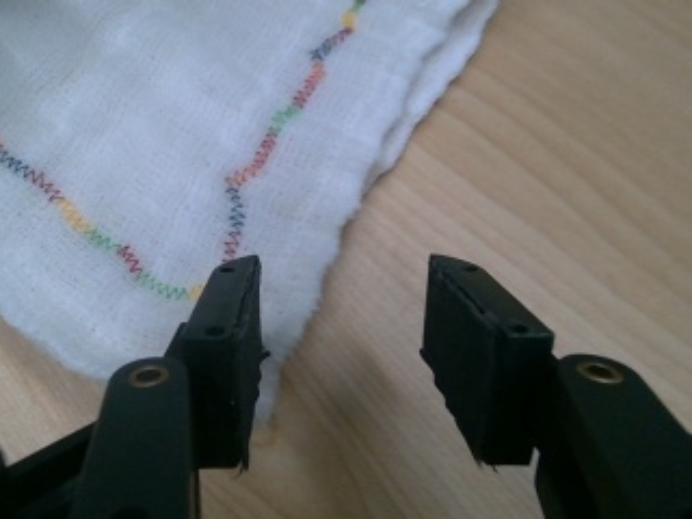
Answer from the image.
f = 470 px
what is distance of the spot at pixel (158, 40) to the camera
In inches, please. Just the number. 5.7
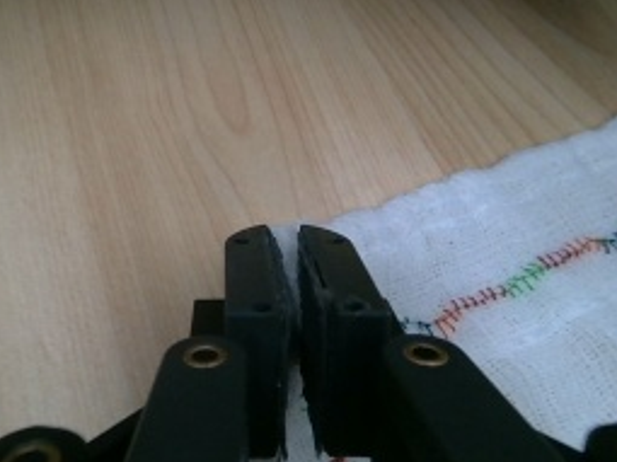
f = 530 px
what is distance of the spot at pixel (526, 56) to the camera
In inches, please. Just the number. 6.8
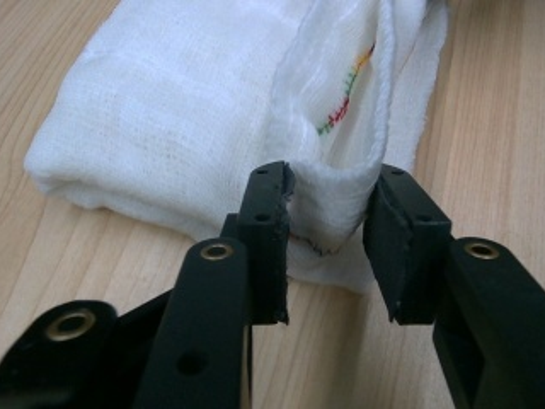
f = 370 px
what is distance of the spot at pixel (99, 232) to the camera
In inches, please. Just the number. 5.4
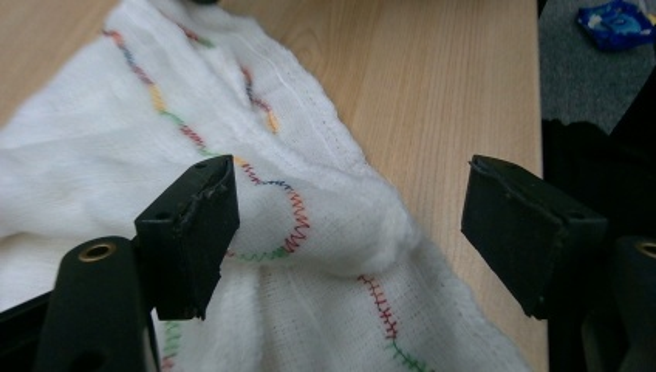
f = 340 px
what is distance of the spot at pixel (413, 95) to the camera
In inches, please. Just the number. 6.2
